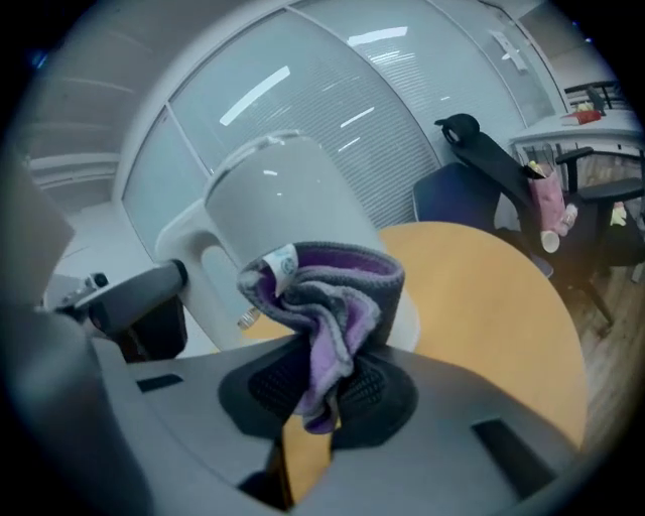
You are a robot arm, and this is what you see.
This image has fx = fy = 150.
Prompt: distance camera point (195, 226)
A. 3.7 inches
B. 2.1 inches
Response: A

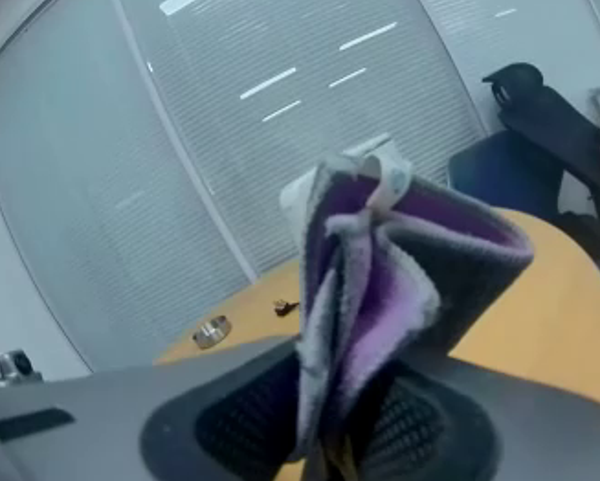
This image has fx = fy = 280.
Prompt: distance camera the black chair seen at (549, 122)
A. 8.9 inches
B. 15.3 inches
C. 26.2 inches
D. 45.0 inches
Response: C

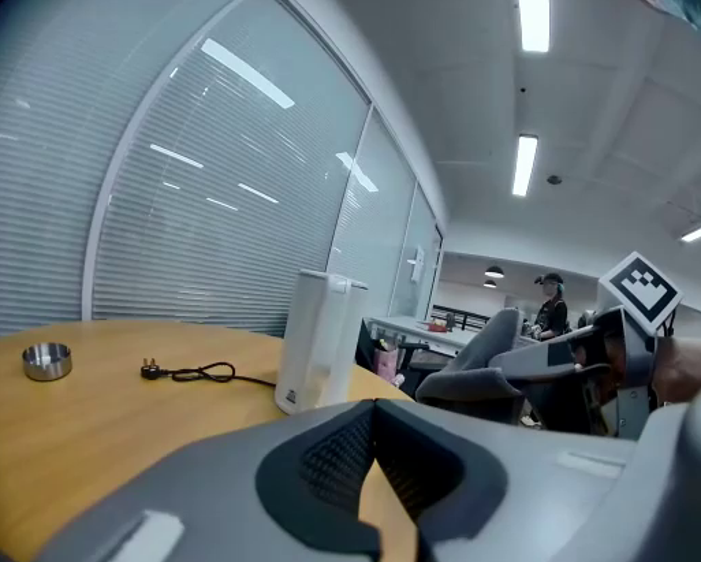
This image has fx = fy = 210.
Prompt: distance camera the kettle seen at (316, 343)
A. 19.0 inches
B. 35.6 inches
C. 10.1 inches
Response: C

